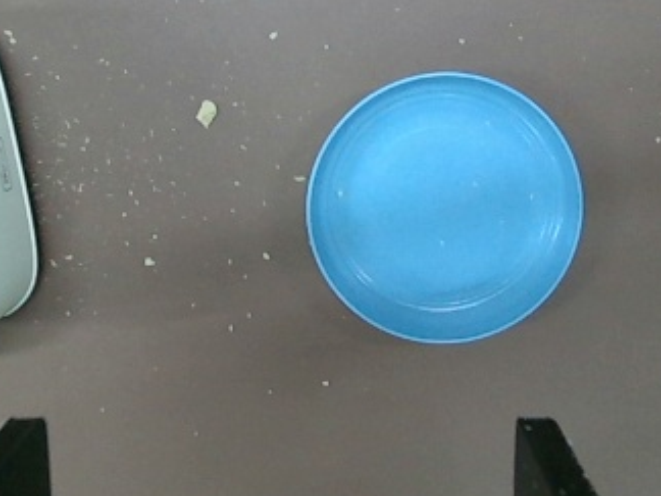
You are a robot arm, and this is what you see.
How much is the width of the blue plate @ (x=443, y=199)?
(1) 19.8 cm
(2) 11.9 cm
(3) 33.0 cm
(1) 19.8 cm
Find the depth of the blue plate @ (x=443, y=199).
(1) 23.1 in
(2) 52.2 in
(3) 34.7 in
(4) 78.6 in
(1) 23.1 in
